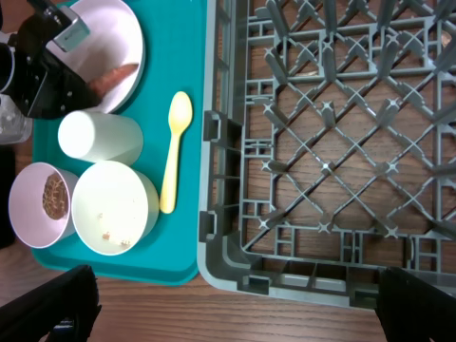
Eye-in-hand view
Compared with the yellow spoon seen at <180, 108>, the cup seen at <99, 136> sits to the left in the photo.
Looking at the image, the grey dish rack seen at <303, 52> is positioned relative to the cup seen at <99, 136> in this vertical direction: up.
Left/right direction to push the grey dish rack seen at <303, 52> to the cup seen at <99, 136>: left.
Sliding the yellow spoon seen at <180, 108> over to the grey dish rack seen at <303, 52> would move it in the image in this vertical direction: up.
